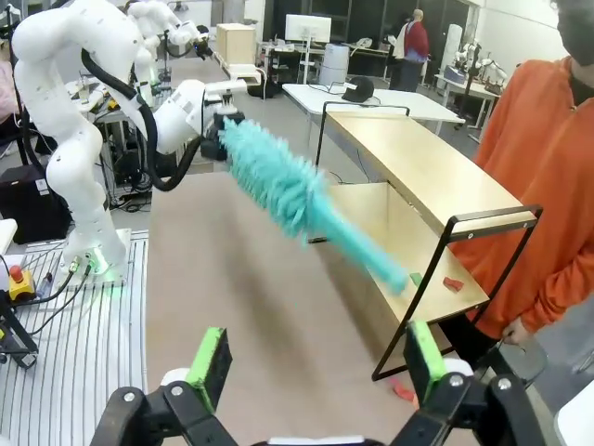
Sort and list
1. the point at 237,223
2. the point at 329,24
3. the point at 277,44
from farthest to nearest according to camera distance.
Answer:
the point at 277,44 > the point at 329,24 > the point at 237,223

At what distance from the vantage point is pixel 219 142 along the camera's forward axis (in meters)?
0.567

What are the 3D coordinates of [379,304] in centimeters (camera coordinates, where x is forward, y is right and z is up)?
(70.4, 18.3, -16.1)

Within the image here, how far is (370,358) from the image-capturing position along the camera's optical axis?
59.6cm

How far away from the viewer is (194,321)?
0.627 metres

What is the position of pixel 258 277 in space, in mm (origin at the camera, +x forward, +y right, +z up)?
(738, -83, -104)

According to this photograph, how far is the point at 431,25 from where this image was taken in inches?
219.41

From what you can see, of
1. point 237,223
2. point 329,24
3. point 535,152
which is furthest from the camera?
point 329,24

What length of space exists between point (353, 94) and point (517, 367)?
1733 mm

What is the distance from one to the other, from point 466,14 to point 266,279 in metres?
7.666

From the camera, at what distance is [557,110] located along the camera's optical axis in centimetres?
48.0

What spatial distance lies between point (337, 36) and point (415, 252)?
22.776ft

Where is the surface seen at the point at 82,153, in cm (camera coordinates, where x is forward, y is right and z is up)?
(65.0, -49.4, 17.8)

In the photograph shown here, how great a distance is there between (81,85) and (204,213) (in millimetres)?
2294

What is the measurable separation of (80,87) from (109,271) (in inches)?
84.55

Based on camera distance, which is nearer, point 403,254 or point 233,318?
point 403,254

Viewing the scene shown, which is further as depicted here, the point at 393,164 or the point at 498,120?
the point at 498,120

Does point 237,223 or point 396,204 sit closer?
point 396,204

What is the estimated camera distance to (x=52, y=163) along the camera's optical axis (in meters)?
0.613

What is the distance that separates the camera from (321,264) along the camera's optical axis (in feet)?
2.595

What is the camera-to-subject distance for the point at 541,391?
1.186 metres

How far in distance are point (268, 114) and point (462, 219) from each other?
13.852 ft

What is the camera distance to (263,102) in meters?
4.626
